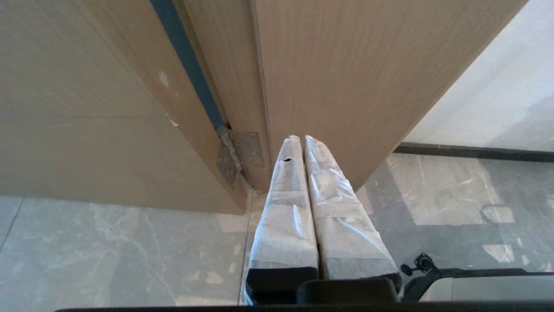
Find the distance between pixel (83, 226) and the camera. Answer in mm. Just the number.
707
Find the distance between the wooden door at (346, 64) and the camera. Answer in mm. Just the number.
257
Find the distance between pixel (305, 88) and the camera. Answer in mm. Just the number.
296
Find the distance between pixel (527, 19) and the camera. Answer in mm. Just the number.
380
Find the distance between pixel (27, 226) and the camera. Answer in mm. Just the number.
721
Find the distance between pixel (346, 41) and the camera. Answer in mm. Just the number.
232
